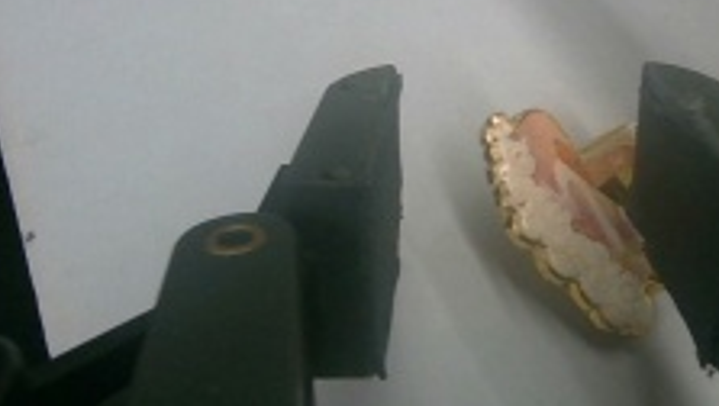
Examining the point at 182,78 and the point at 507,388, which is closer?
the point at 507,388

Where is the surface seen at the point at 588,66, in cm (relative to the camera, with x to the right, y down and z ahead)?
(4.1, -2.4, 12.0)

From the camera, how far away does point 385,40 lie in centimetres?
13.0

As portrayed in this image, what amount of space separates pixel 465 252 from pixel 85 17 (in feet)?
0.299

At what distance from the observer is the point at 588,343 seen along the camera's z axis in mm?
103

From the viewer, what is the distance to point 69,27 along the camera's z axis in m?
0.146

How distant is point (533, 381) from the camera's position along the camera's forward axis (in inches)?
4.03

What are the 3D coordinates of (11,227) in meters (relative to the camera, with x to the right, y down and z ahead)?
(-0.061, 0.004, 0.136)

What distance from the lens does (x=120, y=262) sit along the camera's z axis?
0.123 meters

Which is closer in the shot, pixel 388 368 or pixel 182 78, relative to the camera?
pixel 388 368

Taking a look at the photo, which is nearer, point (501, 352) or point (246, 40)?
point (501, 352)

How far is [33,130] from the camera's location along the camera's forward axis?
5.41 inches

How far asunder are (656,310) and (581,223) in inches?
0.68

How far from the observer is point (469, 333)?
0.351 ft

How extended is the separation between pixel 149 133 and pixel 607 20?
8.6cm

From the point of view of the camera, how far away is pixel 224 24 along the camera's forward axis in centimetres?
13.9

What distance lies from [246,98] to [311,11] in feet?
0.071

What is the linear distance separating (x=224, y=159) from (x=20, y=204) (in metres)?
0.036

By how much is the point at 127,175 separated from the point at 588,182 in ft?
0.261

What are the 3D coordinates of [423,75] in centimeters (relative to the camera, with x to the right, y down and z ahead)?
(1.2, -2.3, 12.6)

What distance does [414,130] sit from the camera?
0.400ft
